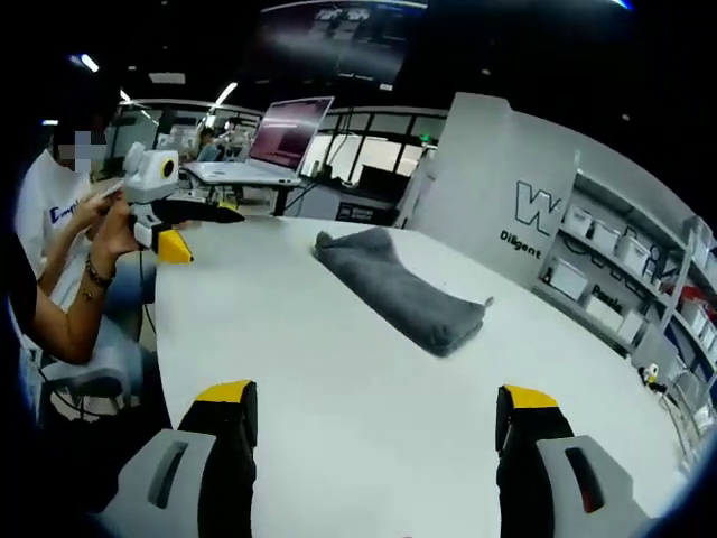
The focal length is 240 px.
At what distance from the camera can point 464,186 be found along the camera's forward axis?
8.365ft

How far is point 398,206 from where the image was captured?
2758 mm

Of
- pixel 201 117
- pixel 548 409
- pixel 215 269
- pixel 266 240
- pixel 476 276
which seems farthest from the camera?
pixel 201 117

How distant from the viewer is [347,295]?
385 mm

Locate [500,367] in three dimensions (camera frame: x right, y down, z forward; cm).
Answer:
(20.5, 13.9, 32.0)

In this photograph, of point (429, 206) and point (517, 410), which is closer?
point (517, 410)

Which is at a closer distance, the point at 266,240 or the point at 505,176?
the point at 266,240

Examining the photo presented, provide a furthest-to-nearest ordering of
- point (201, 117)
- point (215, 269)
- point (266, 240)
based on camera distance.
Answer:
1. point (201, 117)
2. point (266, 240)
3. point (215, 269)

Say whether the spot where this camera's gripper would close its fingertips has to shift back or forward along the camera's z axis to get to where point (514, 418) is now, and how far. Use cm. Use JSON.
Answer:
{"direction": "back", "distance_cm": 5.8}

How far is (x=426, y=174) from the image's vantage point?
8.431 feet

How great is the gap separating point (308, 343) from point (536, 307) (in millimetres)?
832

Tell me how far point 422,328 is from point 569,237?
2.639m

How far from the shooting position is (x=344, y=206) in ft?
7.882

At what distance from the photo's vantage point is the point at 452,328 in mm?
314

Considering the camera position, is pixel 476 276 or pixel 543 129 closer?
pixel 476 276

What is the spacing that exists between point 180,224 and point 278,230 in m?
0.258

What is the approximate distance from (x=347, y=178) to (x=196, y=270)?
483.1 centimetres

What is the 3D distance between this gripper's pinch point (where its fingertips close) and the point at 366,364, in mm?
133

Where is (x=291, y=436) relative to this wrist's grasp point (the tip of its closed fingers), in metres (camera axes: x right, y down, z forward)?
(-0.073, 0.066, 0.020)

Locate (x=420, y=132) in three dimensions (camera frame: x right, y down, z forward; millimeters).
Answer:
(846, -2536, 3469)

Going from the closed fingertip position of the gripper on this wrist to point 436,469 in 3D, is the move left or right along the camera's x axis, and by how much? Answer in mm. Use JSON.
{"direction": "right", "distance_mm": 44}

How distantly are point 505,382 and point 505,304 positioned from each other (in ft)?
1.332

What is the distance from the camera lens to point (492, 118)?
84.16 inches

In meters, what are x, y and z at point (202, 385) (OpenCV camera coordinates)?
(-0.146, 0.091, 0.151)

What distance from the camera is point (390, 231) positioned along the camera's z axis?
3.361ft

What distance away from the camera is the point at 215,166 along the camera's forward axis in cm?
51.3

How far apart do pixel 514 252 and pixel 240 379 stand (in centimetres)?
282.1
